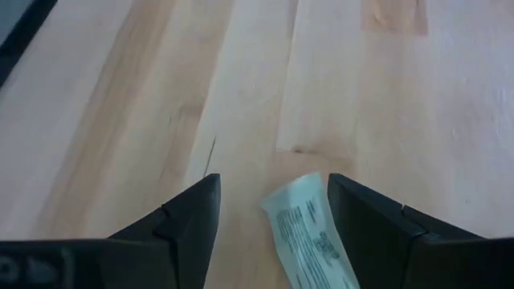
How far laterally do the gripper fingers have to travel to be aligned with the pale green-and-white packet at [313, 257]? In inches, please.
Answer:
It's 0.6 in to the right.
